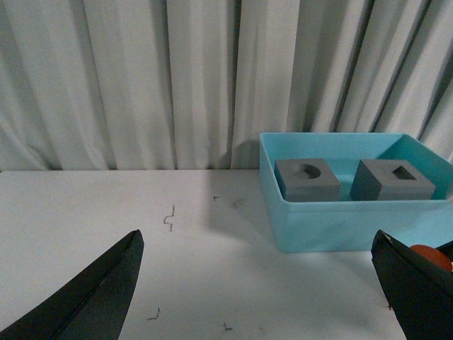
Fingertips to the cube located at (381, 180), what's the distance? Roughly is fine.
43 centimeters
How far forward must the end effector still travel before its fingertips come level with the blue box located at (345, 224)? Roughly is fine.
24 centimeters
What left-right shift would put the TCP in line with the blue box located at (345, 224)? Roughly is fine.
16 centimeters right
